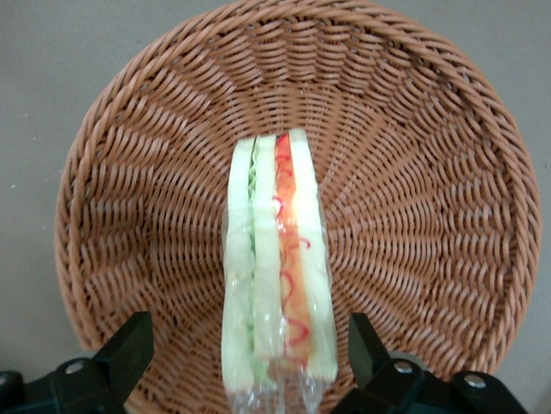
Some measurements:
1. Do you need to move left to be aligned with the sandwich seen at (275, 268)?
No.
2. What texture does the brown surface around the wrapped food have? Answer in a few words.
Woven wicker
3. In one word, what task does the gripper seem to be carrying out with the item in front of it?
Grasping
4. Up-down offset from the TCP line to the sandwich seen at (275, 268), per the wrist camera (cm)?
2.7cm up.
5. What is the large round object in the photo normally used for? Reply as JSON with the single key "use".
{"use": "holding or carrying items"}
